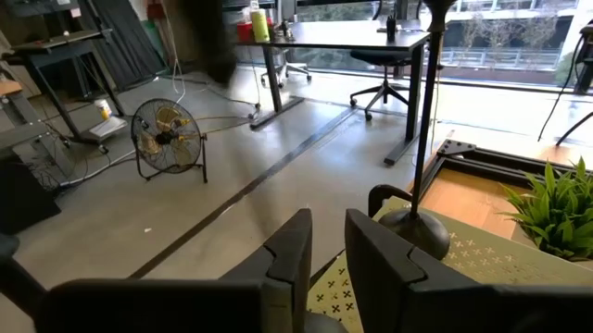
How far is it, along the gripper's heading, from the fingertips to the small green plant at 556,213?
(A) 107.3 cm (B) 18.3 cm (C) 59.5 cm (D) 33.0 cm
B
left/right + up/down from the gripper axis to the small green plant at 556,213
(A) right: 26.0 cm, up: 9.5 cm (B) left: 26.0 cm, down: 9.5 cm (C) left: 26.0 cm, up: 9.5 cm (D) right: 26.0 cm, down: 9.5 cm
D
